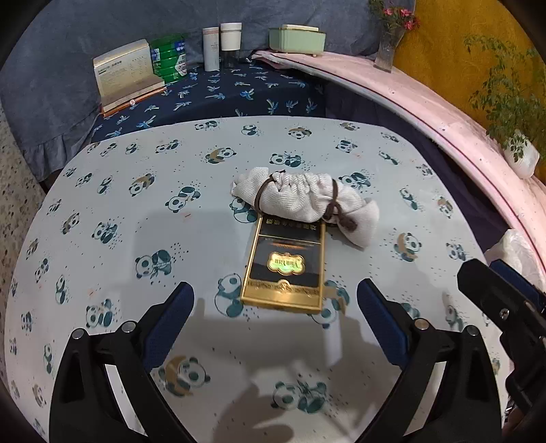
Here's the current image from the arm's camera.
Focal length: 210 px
Operator: Give the depth of the surface at <362, 227> relative to the camera. Tell me briefly.
Robot: 15.7 cm, roughly.
Operator: In this image, which is closer: the surface at <139, 160> or the surface at <143, 66>? Tell me briefly.
Robot: The nearer one is the surface at <139, 160>.
Operator: the depth at the surface at <323, 240>? Tell me briefly.
Robot: Its depth is about 16.3 cm.
Operator: What's the camera's distance to the surface at <122, 292>? Tell me briefly.
Robot: 13.5 cm, roughly.
Operator: How far away from the viewer does the surface at <393, 199> sit? Tell me briefly.
Robot: About 21.2 cm from the camera.
